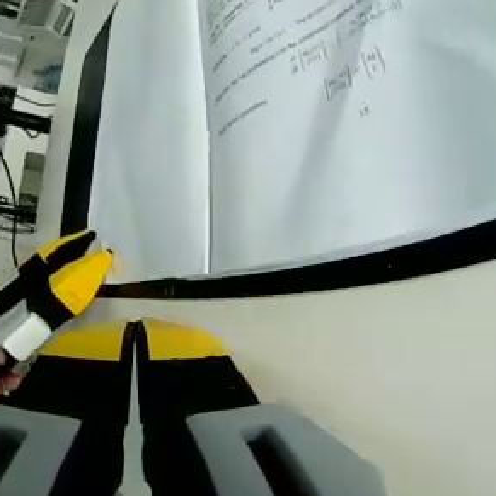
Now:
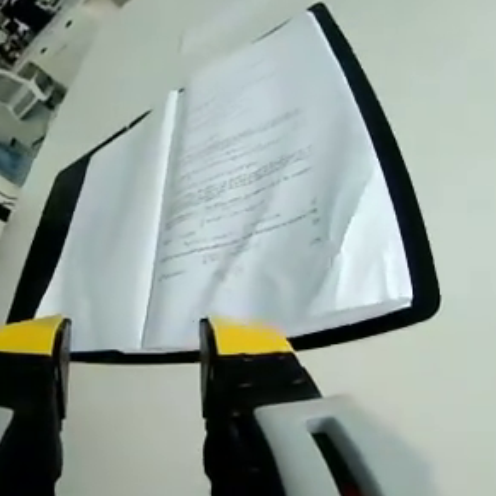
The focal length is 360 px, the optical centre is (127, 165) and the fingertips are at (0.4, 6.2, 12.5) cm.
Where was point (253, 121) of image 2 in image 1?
out of view
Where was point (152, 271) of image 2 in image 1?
[206, 121]
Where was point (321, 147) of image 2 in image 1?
out of view
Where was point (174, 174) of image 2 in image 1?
out of view
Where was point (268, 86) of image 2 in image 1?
out of view
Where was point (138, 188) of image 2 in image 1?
[162, 6]
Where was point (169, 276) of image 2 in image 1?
[239, 119]
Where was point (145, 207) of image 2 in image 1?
[175, 23]
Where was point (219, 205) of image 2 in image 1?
out of view
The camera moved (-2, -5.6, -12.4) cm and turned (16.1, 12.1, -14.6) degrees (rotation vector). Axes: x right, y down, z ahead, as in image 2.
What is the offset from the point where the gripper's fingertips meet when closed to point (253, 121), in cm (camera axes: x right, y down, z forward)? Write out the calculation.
Match in image 1: out of view, so can't triangulate
Estimated depth ~ 29.0 cm
Right of the camera ~ 10.6 cm
Down from the camera ~ -3.7 cm
From the fingertips = (right, down, depth) - fingertips = (10.6, -3.7, 29.0) - (0.4, 6.2, 12.5) = (10.2, -9.9, 16.5) cm
Between the fingers? no
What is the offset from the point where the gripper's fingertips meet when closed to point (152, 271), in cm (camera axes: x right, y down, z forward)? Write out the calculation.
Match in image 1: (206, 121)
Lens distortion: too large to triangulate
Estimated depth ~ 28.2 cm
Right of the camera ~ 2.0 cm
Down from the camera ~ 8.6 cm
From the fingertips = (right, down, depth) - fingertips = (2.0, 8.6, 28.2) - (0.4, 6.2, 12.5) = (1.6, 2.4, 15.7) cm
Between the fingers? no
